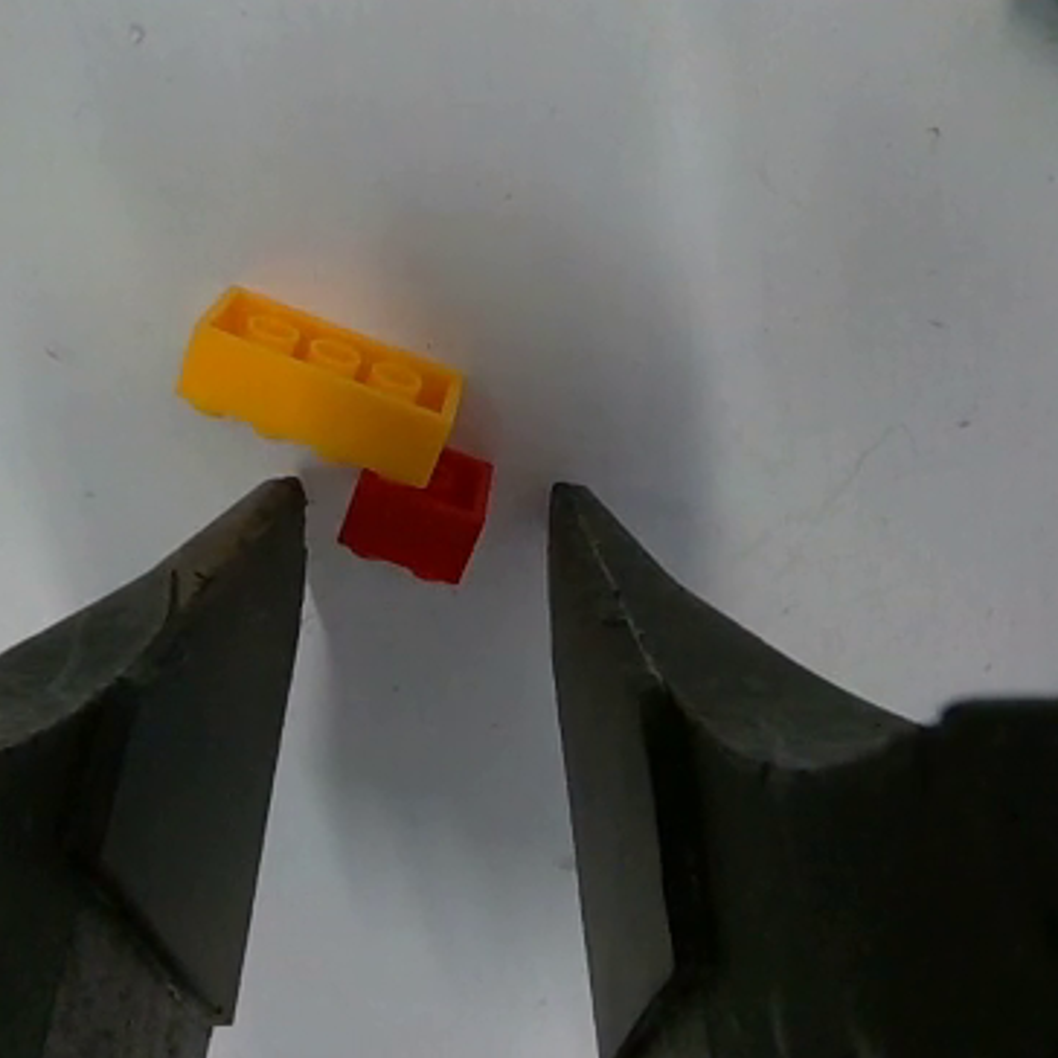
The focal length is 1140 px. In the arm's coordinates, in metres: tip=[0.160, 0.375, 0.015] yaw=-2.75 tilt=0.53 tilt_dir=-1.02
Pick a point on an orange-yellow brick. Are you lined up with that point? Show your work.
Orange-yellow brick: at (318, 388)
Spot straight below the gripper: (421, 510)
Offset right in the picture ≈ -0.010 m
Offset up in the picture ≈ 0.021 m
Picture right, in the arm's axes = (cos(yaw), sin(yaw)) = (cos(-2.75), sin(-2.75)) = (-0.924, -0.382)
Picture up, in the arm's axes = (-sin(yaw), cos(yaw)) = (0.382, -0.924)
Move = offset right * picture right + offset up * picture up = -0.010 * (-0.924, -0.382) + 0.021 * (0.382, -0.924) = (0.017, -0.016) m
Target = tip + move = (0.160, 0.375) + (0.017, -0.016) = (0.177, 0.359) m
Distance to move = sqrt(0.017^2 + (-0.016)^2) = 0.023 m
Lined up (within 0.02 m)? 0.023 >= 0.02, so no
